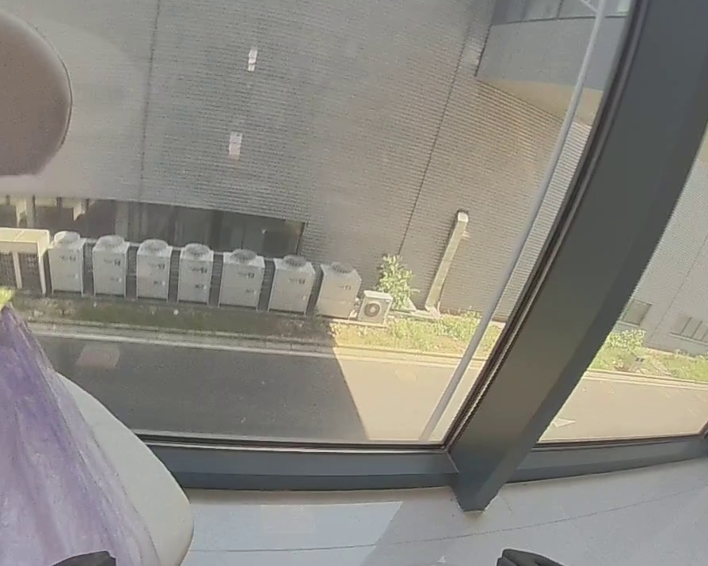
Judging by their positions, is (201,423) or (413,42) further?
(201,423)

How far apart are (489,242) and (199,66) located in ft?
1.86

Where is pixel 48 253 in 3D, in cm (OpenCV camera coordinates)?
(-49.5, -6.7, 57.2)

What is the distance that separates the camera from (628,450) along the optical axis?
1235mm

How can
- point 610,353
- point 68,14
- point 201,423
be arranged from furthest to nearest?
1. point 610,353
2. point 201,423
3. point 68,14

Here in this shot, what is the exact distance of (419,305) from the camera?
2.609 feet

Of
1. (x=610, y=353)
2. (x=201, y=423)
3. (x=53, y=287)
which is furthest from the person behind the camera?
(x=610, y=353)

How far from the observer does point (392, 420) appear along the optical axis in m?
0.90

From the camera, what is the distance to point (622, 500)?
3.466 feet

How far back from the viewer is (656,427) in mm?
1318

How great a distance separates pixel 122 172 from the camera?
1.860ft

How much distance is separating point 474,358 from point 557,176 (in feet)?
1.32

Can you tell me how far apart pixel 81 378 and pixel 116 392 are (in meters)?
0.07

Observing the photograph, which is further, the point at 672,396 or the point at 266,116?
the point at 672,396

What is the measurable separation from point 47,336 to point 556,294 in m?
0.94

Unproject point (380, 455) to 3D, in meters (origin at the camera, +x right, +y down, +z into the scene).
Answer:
(0.067, 0.386, 0.881)

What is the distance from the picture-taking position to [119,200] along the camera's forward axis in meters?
0.58

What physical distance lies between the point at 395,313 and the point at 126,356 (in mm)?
515

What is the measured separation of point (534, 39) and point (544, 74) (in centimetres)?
6.1

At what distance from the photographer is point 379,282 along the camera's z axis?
2.477ft

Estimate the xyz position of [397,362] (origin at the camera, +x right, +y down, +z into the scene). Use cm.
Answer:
(9.1, 16.0, 83.9)

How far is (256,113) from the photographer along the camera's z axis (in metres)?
0.59
